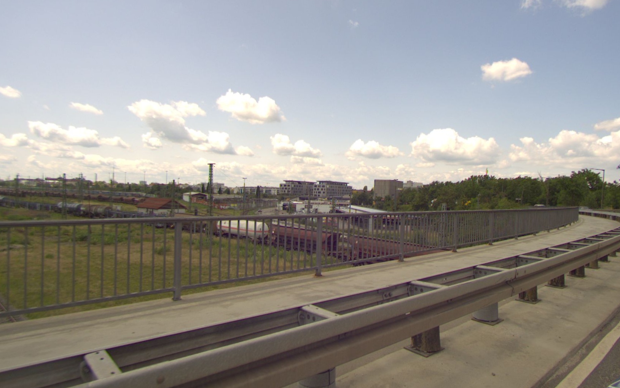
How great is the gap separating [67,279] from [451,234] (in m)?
42.5

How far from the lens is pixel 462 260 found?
793 centimetres

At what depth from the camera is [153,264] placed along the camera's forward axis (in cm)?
4885

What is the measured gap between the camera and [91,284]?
3796 centimetres

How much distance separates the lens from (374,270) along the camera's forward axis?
4564 cm

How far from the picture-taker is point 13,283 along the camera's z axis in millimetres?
38250

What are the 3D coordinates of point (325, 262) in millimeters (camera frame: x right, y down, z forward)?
(2130, 8832, 50310)

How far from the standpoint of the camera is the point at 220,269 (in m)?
46.6

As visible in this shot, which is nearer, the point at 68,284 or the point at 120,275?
the point at 68,284

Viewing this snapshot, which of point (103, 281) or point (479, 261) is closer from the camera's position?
point (479, 261)

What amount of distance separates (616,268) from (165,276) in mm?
41319

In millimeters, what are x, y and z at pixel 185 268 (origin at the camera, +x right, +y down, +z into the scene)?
(-15310, 8847, 46734)

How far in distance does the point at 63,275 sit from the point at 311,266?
92.2 feet

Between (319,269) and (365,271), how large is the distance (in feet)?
19.6

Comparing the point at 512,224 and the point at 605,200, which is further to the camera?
the point at 605,200

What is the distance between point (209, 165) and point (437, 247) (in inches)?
2416

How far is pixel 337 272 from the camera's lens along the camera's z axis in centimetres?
4690

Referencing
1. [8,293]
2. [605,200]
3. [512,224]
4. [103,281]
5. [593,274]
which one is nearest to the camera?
[593,274]

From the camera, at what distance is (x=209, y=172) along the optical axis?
6620 centimetres

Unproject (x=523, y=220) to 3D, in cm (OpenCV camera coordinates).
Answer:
(741, 88, 1297)

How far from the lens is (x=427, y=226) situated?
848 centimetres

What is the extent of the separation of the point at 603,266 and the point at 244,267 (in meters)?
44.0

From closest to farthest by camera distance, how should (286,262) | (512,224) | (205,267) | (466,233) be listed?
(466,233)
(512,224)
(205,267)
(286,262)
